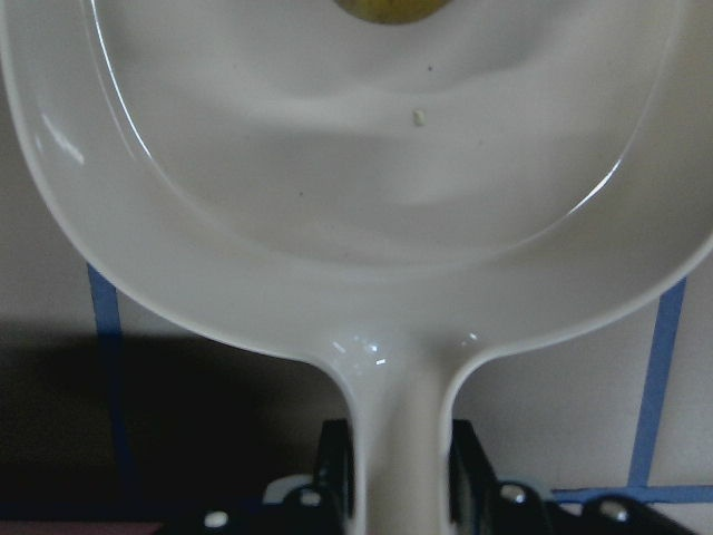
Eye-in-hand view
Of the spot at column 411, row 478 and the spot at column 525, row 456, which one is farther from the camera? Answer: The spot at column 525, row 456 sits farther back.
The spot at column 31, row 439 is it farther from camera than the spot at column 242, row 143? Return a boolean. Answer: True
Between the spot at column 653, row 25 and the spot at column 85, row 485, how much farther out is the latter? Answer: The spot at column 85, row 485 sits 6.4 cm further back.
Give me the depth of the spot at column 232, row 446. Answer: Looks like 23.4 cm.
distance the spot at column 242, row 143 and the spot at column 85, row 485 Answer: ~17.5 cm
